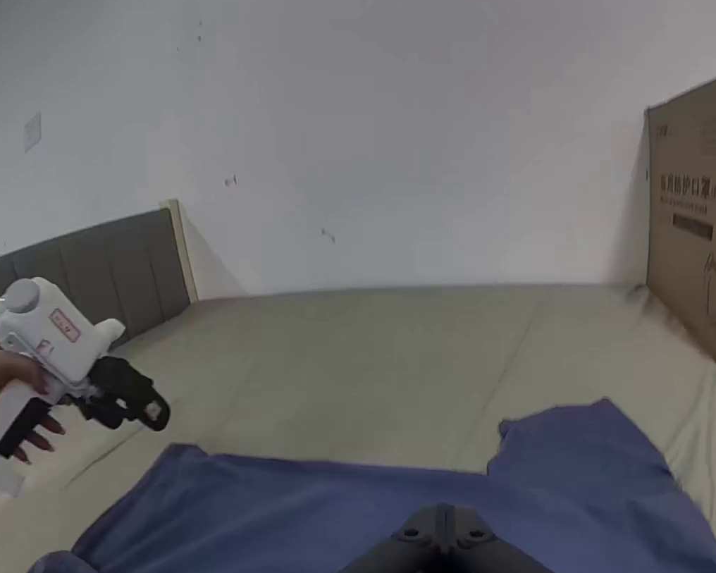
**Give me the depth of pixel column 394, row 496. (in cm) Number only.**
36.2

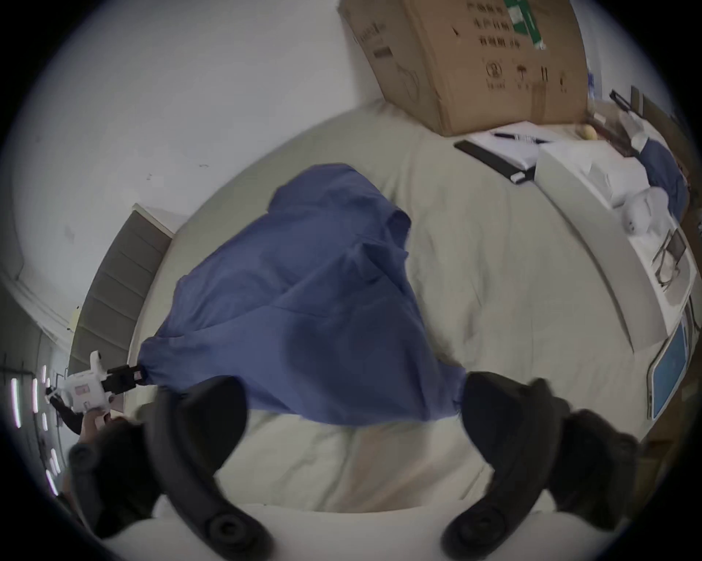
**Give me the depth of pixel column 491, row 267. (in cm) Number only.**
18.9

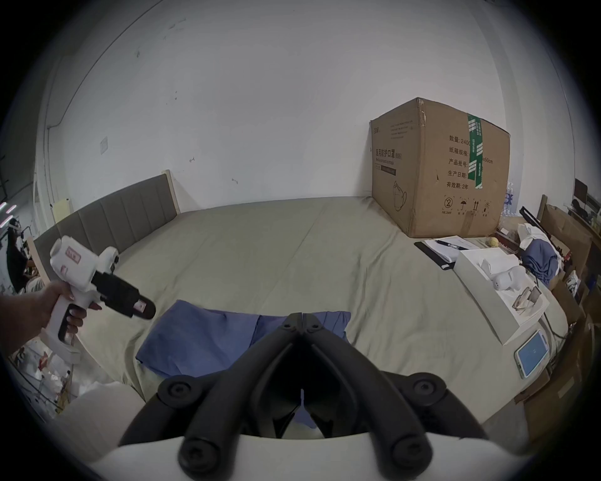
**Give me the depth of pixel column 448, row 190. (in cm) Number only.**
47.2

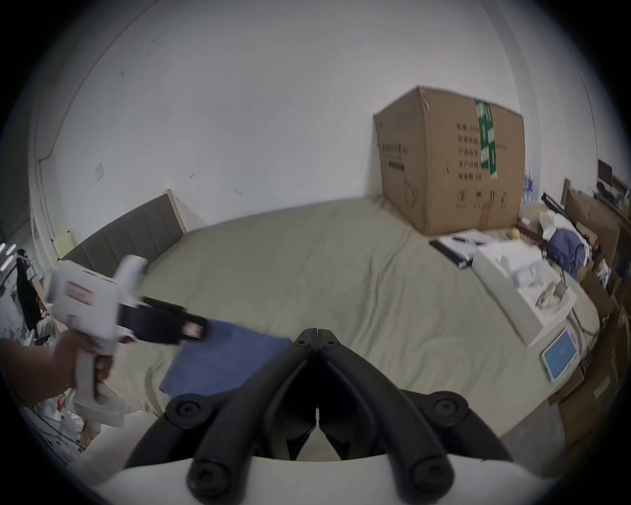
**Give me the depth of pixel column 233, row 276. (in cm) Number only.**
57.1

